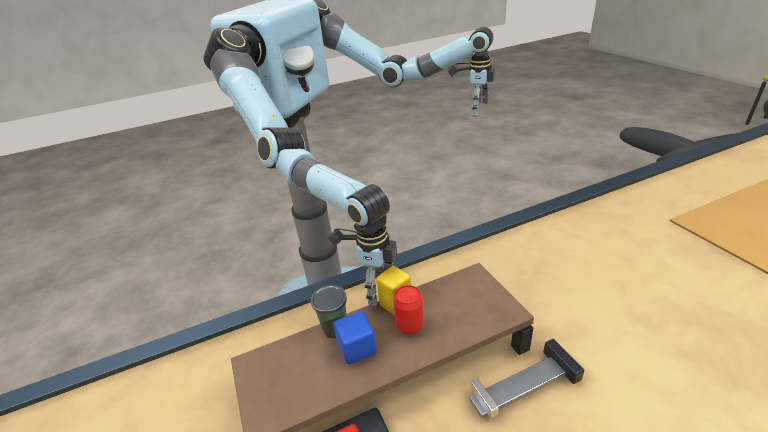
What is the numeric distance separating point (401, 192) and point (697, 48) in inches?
156.83

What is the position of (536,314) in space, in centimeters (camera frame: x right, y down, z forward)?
(36.4, 23.5, 101.4)

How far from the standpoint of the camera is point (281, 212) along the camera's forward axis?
311.4 centimetres

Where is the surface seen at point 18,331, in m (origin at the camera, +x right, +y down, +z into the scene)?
(-2.014, 0.636, 2.342)

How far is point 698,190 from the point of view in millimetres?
1377

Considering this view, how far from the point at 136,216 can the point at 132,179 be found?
0.71 meters

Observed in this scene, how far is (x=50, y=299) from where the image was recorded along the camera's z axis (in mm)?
2538

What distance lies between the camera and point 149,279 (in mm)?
2613

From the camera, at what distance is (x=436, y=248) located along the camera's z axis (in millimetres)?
1224

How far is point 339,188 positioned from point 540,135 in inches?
132.75

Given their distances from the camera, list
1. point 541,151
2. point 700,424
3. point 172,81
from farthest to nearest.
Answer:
point 172,81, point 541,151, point 700,424

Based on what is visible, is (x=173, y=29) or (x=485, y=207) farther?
(x=173, y=29)

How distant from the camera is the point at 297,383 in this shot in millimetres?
804

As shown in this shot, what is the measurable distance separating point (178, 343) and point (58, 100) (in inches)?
241.86

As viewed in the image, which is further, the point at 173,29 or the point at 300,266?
the point at 173,29

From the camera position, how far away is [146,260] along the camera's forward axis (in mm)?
2775

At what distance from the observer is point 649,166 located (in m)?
1.50

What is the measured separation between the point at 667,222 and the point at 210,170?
11.477 ft

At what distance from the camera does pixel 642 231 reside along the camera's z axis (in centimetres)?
123.2

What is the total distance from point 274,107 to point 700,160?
58.66 inches

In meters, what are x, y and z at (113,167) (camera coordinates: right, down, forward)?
(-2.552, -0.457, 4.009)

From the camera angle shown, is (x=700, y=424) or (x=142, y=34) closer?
(x=700, y=424)

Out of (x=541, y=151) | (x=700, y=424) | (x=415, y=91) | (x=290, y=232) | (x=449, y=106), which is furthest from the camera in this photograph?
(x=415, y=91)
